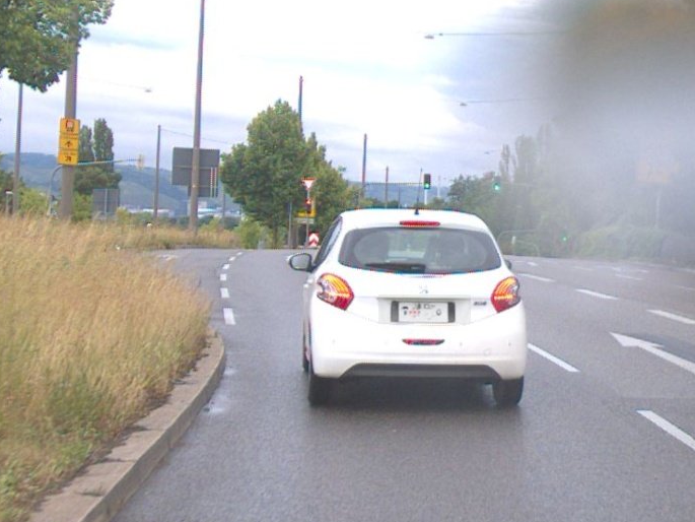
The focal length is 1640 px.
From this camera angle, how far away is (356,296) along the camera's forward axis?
37.7 ft

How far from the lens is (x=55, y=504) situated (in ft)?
25.9

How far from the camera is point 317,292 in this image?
13265mm

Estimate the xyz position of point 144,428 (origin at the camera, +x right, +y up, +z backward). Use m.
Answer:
(-1.27, -1.00, -10.54)

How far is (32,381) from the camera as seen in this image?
1036 cm

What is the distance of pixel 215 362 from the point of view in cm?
1501

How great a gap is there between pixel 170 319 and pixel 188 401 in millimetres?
2365

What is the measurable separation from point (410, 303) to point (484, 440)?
113cm

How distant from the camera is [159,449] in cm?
981

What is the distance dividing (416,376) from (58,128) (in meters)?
40.9

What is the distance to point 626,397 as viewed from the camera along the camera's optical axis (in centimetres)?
1362

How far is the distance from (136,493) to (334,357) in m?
3.34

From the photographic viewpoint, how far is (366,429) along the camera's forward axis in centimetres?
1161

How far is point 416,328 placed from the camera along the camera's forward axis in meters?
11.8

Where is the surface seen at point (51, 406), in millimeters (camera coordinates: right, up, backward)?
(-1805, -846, -10311)

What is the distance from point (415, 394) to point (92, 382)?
2302 mm

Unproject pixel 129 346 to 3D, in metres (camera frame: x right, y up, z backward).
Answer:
(-1.67, -0.63, -12.94)
